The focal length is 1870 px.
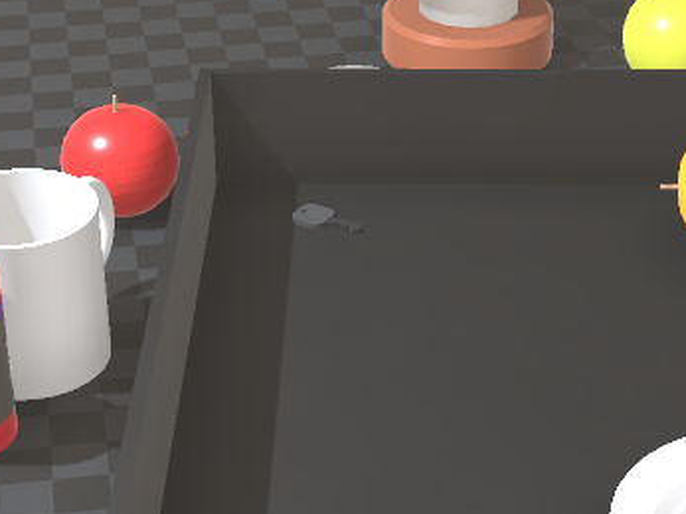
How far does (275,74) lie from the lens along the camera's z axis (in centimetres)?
108.6

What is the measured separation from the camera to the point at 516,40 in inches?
48.31

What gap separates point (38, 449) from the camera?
2.946 feet

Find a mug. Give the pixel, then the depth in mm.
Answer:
[48,273], 902 mm

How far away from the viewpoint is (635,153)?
1.11 meters

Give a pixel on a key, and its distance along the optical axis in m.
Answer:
(323, 218), 1.078 m

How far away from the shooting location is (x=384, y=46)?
4.162 feet
